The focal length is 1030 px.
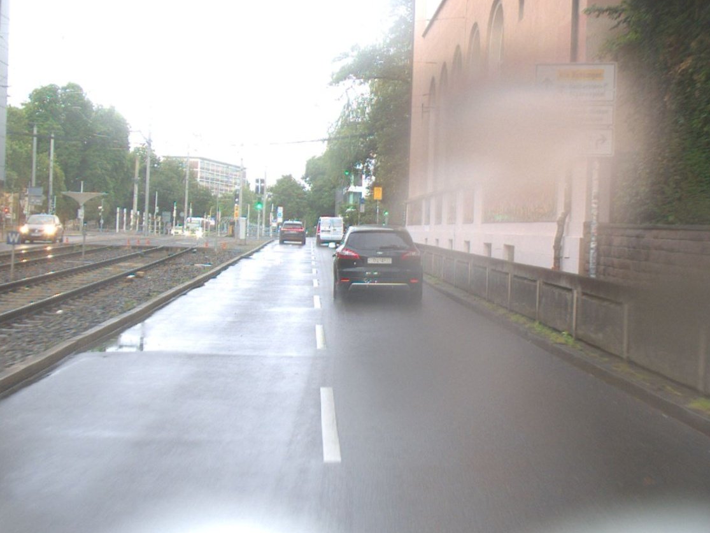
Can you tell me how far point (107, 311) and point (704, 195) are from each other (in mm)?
9745

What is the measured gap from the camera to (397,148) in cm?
6633

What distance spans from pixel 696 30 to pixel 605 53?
619 cm

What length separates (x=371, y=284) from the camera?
1952 centimetres

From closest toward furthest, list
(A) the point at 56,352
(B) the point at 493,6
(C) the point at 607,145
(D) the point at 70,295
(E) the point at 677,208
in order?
(A) the point at 56,352, (E) the point at 677,208, (C) the point at 607,145, (D) the point at 70,295, (B) the point at 493,6

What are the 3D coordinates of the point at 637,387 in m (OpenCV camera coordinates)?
(2.68, 1.10, 9.69)

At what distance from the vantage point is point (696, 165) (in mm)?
15052

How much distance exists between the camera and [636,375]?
9.78 meters

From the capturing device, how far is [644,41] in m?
17.6

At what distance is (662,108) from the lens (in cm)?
1645

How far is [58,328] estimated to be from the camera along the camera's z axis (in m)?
14.2

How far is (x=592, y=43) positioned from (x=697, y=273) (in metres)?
7.84

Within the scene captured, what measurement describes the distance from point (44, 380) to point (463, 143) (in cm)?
2912

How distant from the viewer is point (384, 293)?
67.4 ft

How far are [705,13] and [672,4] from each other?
1.24m

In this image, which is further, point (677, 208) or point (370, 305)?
point (370, 305)

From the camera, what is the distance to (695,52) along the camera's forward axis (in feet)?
48.3

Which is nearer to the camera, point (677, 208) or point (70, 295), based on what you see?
point (677, 208)

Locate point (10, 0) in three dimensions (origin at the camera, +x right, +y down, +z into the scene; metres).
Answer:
(-18.55, -13.67, 55.83)

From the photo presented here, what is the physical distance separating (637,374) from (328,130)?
6906 centimetres

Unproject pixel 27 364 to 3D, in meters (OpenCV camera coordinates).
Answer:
(-3.24, 0.92, 10.37)

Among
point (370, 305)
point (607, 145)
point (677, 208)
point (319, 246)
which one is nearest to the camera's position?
point (677, 208)

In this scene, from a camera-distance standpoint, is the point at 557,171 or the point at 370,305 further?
the point at 557,171
